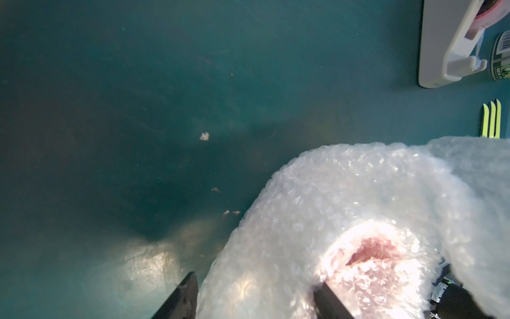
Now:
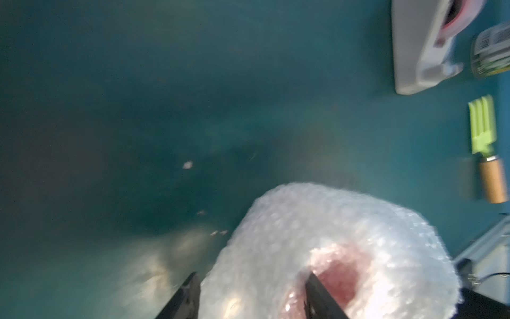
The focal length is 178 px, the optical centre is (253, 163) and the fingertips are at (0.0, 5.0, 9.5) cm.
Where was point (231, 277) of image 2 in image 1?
[244, 258]
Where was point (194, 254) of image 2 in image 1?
[204, 234]
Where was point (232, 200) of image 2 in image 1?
[247, 179]
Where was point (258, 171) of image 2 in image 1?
[275, 151]
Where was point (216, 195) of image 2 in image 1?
[231, 172]
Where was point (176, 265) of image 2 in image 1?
[185, 244]
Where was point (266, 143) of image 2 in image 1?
[286, 122]
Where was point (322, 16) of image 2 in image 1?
out of view
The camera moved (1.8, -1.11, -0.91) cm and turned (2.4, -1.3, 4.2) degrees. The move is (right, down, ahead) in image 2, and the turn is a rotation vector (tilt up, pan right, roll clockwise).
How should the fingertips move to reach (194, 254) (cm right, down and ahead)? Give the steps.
Same point in image 1: (204, 234)
Lens distortion: small
With the camera's turn undone = (204, 234) rotated by (-2.4, 1.3, -4.2) degrees = (213, 246)
Shift in x = 213 - 194 = 19 px
Pixels from centre = 213 - 253 = -40 px
Depth = (focal length · move right - pixels from centre · move ahead) / shift = (178 · 1.8 - (-40) · (-0.91)) / 19 = (320.4 - 36.4) / 19 = 284 / 19 = 14.9 cm
Right of the camera ≈ -4.9 cm
Down from the camera ≈ 7.1 cm
Offset = (right, down, depth) - fingertips = (-4.9, 7.1, 14.9) - (0.0, 5.0, 9.5) = (-4.9, 2.1, 5.4) cm
Is that point where the fingertips would close? no
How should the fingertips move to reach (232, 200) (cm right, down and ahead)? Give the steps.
Same point in image 1: (247, 179)
Lens distortion: small
With the camera's turn undone = (247, 179) rotated by (-2.4, 1.3, -4.2) degrees = (252, 187)
Shift in x = 252 - 232 = 20 px
Pixels from centre = 252 - 253 = -1 px
Depth = (focal length · move right - pixels from centre · move ahead) / shift = (178 · 1.8 - (-1) · (-0.91)) / 20 = (320.4 - 0.91) / 20 = 319.49 / 20 = 16.0 cm
Right of the camera ≈ -1.9 cm
Down from the camera ≈ 3.1 cm
Offset = (right, down, depth) - fingertips = (-1.9, 3.1, 16.0) - (0.0, 5.0, 9.5) = (-1.9, -1.9, 6.5) cm
Is that point where the fingertips would close? no
